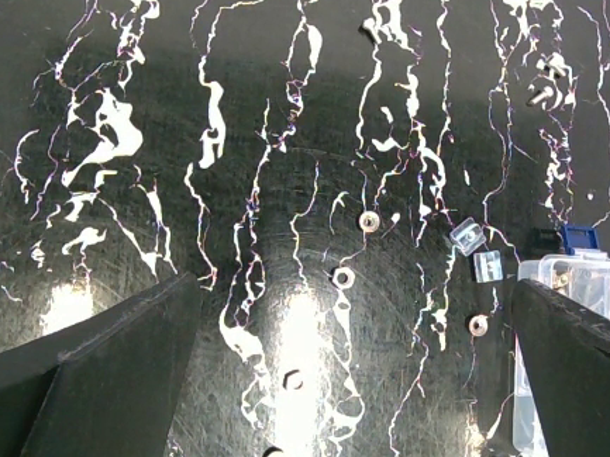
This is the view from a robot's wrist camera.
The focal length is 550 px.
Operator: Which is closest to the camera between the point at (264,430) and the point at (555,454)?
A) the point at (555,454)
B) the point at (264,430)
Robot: A) the point at (555,454)
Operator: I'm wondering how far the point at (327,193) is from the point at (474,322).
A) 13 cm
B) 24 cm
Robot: A) 13 cm
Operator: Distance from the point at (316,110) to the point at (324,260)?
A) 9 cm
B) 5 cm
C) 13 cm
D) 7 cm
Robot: A) 9 cm
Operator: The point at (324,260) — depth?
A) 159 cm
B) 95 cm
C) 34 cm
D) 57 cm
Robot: C) 34 cm
